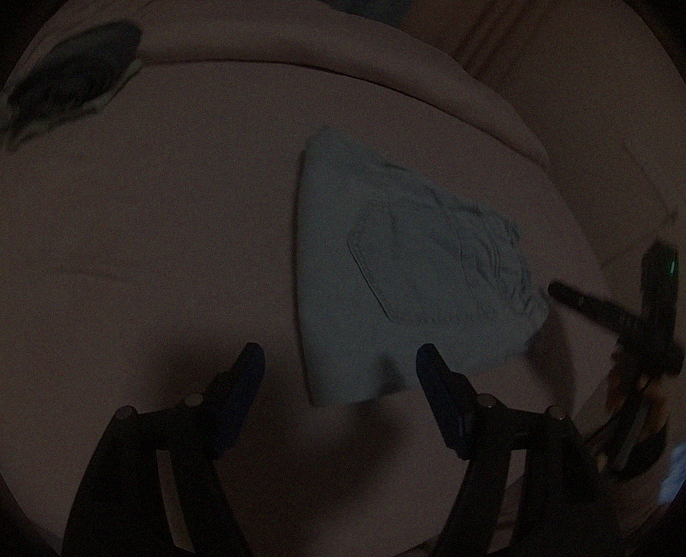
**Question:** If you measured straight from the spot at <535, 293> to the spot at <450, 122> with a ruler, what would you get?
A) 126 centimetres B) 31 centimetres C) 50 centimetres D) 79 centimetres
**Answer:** B)

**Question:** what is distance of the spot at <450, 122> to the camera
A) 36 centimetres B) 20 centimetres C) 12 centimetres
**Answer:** A)

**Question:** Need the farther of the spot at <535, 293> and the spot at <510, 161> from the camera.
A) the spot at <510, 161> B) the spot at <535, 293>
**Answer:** A)

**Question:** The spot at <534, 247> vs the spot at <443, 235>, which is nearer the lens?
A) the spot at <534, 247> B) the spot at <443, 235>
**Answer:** B)

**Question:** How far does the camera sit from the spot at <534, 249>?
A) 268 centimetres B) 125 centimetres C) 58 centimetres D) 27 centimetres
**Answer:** D)

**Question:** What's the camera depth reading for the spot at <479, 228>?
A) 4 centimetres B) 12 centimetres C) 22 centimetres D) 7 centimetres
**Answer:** C)

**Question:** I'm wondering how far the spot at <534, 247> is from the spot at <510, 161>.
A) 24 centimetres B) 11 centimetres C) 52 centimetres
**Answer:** A)

